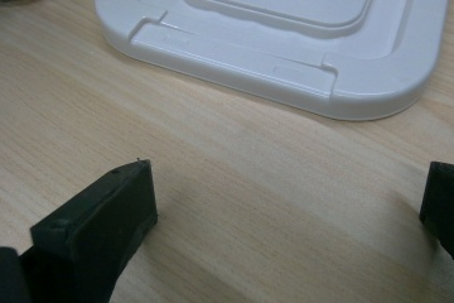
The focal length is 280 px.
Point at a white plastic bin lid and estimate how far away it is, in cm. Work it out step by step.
Pixel: (334, 57)
Endpoints: (141, 59), (435, 59)
Span in the image = 435 − 141 = 294 px
Physical span ≈ 13.0 cm
Distance from the camera = focal length × physical span / span in the image = 280 × 13.0 / 294 = 12.4 cm
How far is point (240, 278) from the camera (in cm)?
8.8
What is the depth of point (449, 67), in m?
0.128
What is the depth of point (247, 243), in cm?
9.3
